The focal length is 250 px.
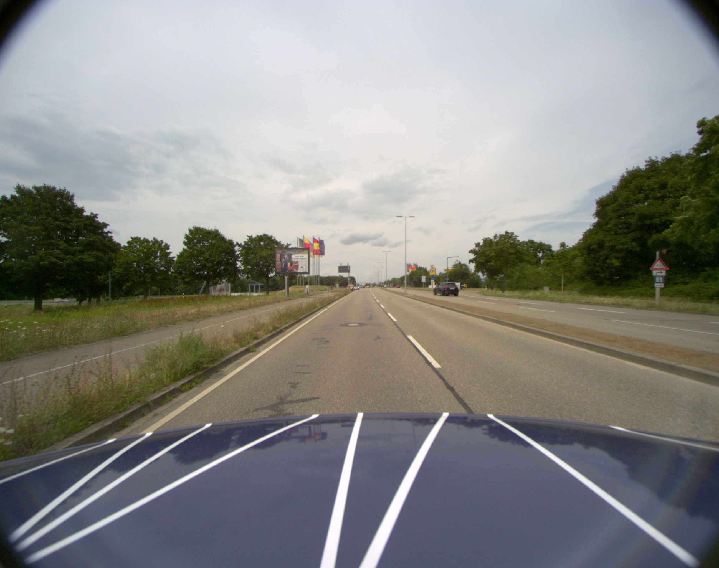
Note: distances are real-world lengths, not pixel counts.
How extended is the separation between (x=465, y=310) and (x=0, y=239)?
44.3 m

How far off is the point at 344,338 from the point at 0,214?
1688 inches

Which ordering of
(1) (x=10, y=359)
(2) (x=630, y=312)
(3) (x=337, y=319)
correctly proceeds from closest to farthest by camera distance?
(1) (x=10, y=359)
(3) (x=337, y=319)
(2) (x=630, y=312)

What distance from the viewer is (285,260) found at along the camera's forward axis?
89.2 feet

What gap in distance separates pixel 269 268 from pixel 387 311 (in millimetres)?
39687

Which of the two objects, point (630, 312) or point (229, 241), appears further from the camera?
point (229, 241)

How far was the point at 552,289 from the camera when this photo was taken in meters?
35.1

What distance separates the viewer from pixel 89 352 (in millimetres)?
6134

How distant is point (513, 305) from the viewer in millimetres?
18831

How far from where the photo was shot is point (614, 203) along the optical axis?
78.7 feet

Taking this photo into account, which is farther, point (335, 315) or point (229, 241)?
point (229, 241)

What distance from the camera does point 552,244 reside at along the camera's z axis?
65.1m

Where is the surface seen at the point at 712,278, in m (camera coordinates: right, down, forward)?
(25.36, -0.63, 18.23)

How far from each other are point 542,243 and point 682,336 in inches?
2697

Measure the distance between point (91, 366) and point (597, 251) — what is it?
34.9m

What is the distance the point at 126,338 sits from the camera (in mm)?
7477

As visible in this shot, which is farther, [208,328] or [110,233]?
[110,233]

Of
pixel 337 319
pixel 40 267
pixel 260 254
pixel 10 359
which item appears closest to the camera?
pixel 10 359

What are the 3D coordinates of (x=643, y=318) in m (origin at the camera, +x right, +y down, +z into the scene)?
(13.52, 1.49, 12.06)

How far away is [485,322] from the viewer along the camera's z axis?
32.0ft

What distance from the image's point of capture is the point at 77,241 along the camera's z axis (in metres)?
30.5

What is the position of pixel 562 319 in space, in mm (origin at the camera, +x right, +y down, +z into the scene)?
(8859, 1455, 11076)

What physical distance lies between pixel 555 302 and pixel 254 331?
24875mm
